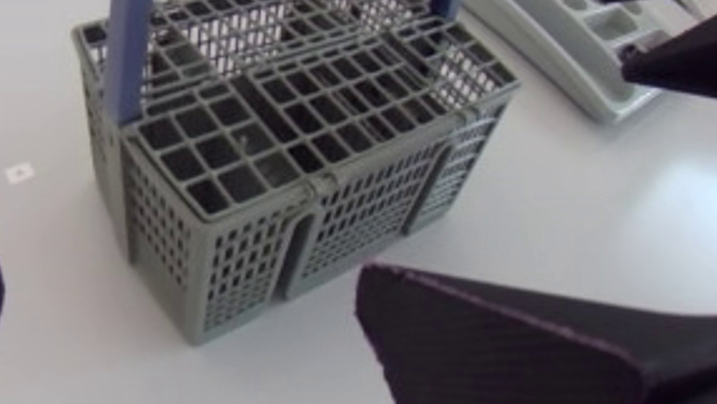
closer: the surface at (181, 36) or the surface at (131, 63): The surface at (131, 63).
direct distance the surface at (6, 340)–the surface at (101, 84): 16 cm.
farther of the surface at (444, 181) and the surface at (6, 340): The surface at (444, 181).
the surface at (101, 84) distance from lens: 24 cm.
